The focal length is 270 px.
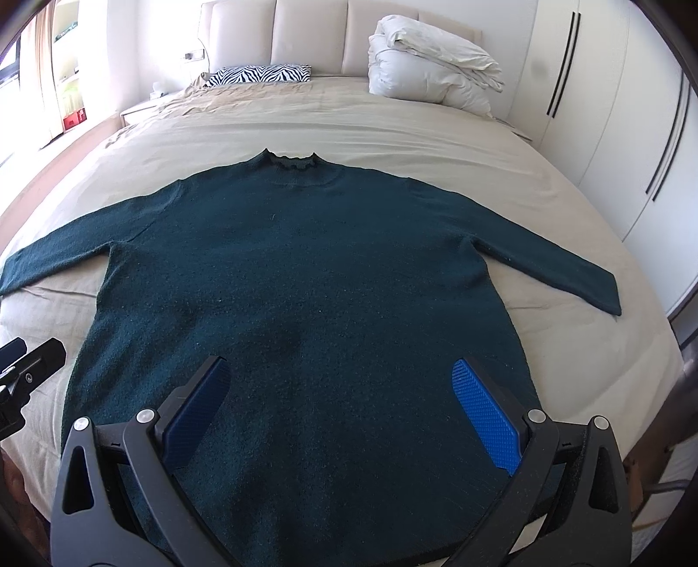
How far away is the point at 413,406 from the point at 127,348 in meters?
0.236

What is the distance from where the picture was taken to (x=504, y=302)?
26.1 cm

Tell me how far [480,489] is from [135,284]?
0.353 metres

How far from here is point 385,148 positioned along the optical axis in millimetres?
503

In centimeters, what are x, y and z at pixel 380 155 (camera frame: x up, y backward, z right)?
(23.9, -47.6, 7.6)

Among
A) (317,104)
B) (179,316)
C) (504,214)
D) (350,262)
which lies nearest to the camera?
(179,316)

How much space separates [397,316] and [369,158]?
0.339 meters

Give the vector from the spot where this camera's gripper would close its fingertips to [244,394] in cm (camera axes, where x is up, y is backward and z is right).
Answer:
(-4.8, -4.7, -7.1)

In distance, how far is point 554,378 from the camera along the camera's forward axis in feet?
0.655

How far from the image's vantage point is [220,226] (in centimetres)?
27.6

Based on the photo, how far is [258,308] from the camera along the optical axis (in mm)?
217

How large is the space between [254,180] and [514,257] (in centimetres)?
36.7

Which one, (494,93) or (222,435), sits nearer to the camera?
(222,435)

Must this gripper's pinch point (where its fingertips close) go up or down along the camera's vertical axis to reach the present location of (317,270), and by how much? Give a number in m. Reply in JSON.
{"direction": "up", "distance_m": 0.045}

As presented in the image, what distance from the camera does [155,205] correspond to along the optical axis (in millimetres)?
297

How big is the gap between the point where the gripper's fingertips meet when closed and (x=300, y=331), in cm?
9.0

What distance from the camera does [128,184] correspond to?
34.4 cm

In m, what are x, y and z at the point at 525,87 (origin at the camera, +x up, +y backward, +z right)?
(1.625, -1.426, 1.565)

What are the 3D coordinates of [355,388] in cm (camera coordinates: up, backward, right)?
(-8.0, -18.7, 1.1)

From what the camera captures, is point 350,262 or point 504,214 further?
point 504,214

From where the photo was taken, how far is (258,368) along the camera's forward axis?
7.45 inches

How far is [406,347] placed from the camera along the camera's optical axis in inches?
8.38

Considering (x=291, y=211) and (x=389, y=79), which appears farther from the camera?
(x=389, y=79)

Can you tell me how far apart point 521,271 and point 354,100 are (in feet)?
2.800

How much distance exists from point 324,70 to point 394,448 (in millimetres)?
1825

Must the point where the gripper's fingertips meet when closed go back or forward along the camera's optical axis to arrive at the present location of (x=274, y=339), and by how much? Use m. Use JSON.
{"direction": "forward", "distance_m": 0.075}

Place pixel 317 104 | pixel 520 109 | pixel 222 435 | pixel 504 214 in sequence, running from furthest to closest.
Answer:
pixel 520 109 → pixel 317 104 → pixel 504 214 → pixel 222 435
